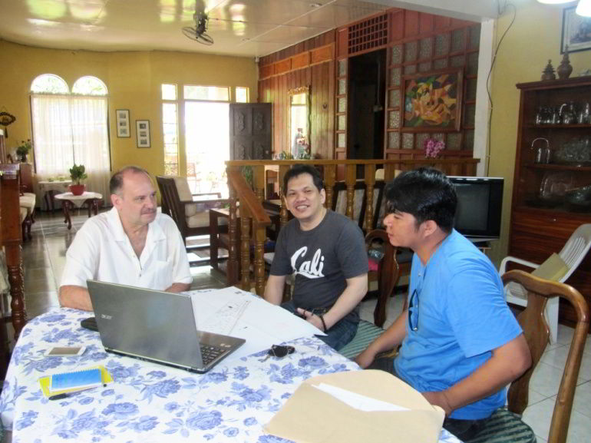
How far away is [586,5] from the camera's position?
247 cm

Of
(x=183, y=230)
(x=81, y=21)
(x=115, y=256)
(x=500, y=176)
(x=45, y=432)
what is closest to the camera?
(x=45, y=432)

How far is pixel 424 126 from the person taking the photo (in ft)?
19.3

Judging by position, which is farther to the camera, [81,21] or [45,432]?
[81,21]

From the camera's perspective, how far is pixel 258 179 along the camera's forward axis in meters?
3.60

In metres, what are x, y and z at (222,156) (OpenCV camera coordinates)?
(-1.66, -1.49, 10.59)

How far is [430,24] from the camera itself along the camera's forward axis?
18.6 ft

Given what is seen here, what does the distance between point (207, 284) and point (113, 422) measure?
11.9ft

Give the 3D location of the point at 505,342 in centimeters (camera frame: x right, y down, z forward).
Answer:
(53, 30, 116)

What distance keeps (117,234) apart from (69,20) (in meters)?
6.59

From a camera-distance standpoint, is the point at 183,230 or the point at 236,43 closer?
the point at 183,230

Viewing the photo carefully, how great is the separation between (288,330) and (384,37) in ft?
19.4

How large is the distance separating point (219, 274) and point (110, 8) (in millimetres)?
4163

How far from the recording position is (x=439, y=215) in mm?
1334

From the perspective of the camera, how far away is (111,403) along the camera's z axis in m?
1.04

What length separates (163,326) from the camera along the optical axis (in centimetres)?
115

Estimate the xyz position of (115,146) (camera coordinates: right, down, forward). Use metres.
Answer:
(-3.78, -1.58, 9.71)

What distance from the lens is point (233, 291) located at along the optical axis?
182 centimetres

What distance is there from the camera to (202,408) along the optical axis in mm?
1023

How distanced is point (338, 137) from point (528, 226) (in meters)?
4.36

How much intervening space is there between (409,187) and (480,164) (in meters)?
3.63

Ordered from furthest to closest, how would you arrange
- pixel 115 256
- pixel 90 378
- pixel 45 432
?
1. pixel 115 256
2. pixel 90 378
3. pixel 45 432

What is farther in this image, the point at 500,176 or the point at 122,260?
the point at 500,176
